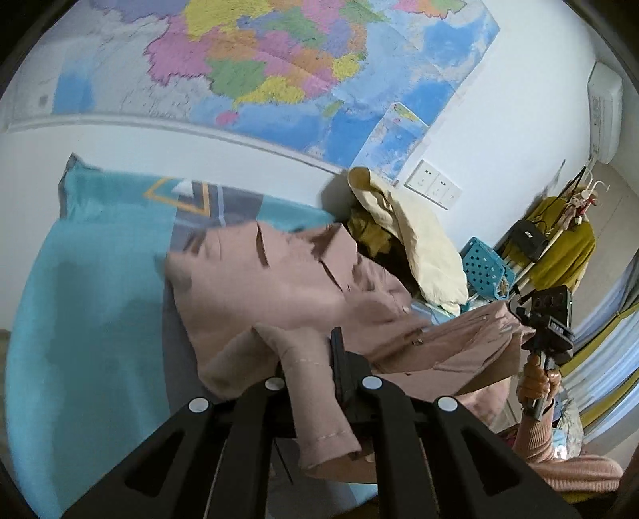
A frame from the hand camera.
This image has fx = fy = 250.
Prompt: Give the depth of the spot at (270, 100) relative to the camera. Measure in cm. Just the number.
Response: 32.3

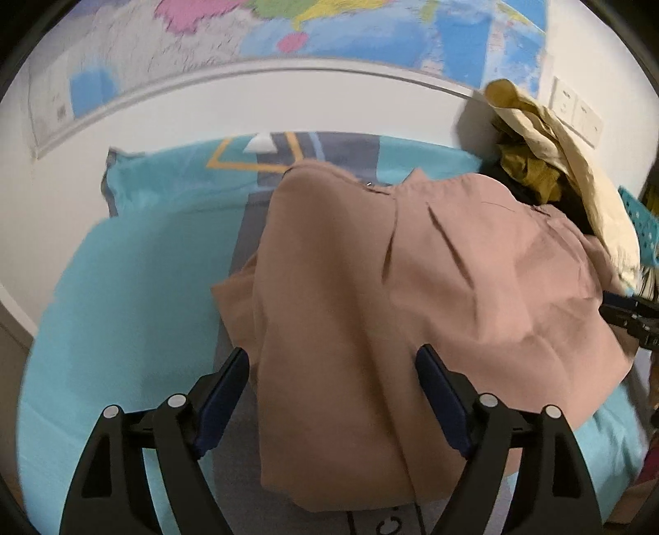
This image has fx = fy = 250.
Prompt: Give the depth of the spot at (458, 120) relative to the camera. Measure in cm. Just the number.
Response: 28.9

